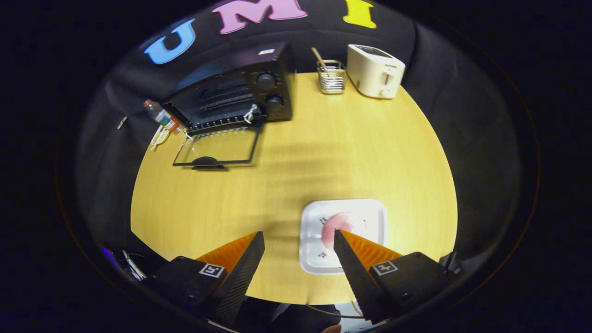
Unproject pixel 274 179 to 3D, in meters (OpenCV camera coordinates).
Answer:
(-0.052, 0.016, 0.304)

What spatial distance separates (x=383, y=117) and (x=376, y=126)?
0.187ft

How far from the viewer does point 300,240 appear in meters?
0.25

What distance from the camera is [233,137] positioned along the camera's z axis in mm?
355

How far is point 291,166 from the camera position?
31.3 cm

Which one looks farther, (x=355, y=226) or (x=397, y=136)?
(x=397, y=136)

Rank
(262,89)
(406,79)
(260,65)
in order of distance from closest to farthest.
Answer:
1. (260,65)
2. (262,89)
3. (406,79)

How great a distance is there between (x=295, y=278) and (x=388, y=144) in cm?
39.2

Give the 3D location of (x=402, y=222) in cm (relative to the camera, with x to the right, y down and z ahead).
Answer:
(20.8, 11.7, 24.2)

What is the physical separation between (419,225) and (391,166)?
6.58 inches

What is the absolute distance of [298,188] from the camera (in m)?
0.29

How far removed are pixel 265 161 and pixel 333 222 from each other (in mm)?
198

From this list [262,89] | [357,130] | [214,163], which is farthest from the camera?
[357,130]

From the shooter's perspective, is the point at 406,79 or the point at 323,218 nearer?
the point at 323,218

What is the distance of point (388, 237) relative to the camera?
234 mm

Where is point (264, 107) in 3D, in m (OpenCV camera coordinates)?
(-0.080, -0.166, 0.301)

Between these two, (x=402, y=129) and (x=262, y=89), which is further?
(x=402, y=129)

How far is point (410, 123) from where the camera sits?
1.134 feet

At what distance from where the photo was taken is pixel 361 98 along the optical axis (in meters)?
0.39

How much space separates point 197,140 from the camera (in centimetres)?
36.8

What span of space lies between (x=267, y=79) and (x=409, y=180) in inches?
14.88

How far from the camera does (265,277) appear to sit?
8.77 inches

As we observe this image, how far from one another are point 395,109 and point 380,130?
145 millimetres
